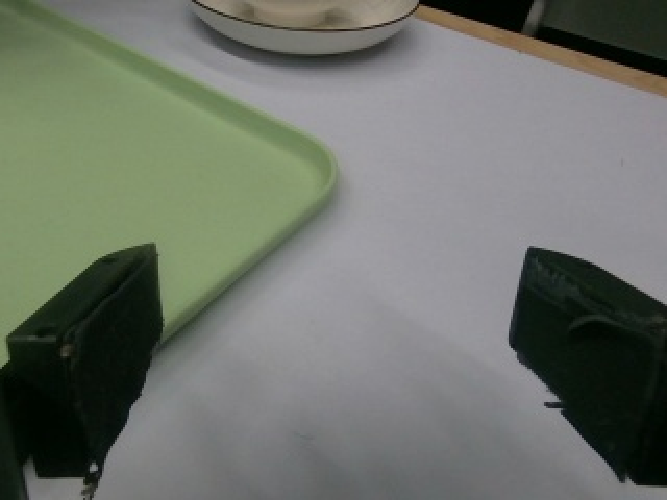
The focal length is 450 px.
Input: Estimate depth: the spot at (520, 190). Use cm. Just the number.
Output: 24.6
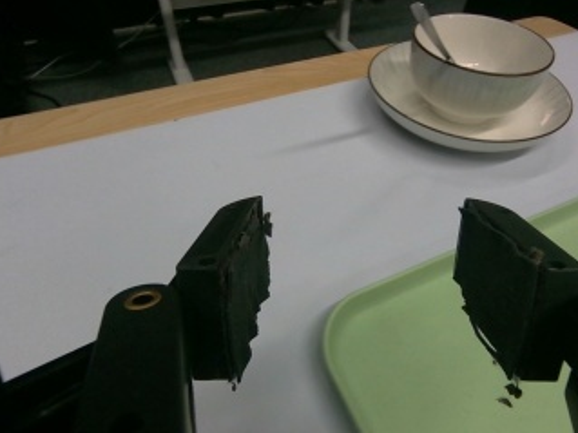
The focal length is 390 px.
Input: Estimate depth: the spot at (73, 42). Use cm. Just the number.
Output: 169.4
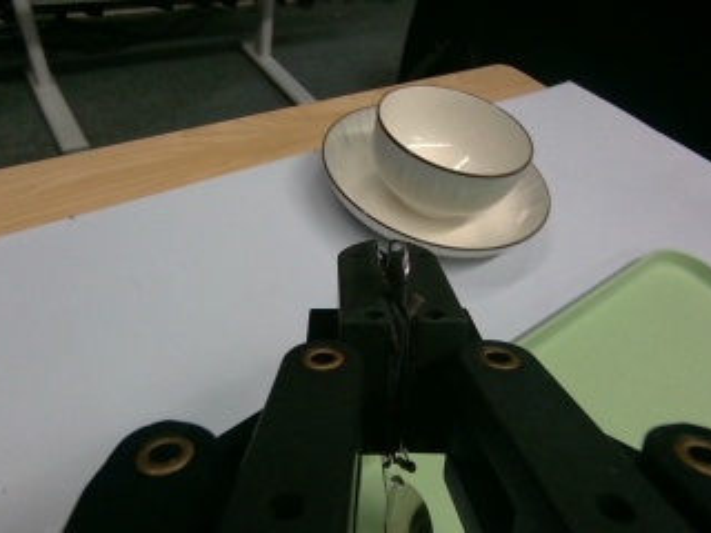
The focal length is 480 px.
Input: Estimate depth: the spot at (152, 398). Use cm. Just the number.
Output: 24.2
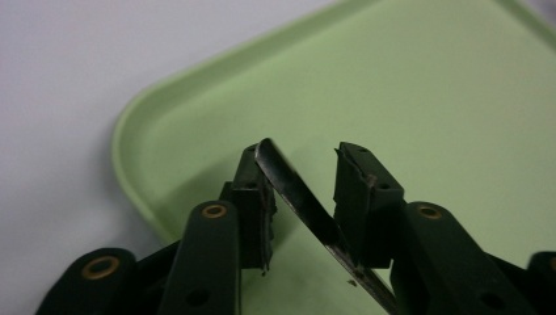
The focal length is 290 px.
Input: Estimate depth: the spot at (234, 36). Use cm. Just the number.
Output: 16.6
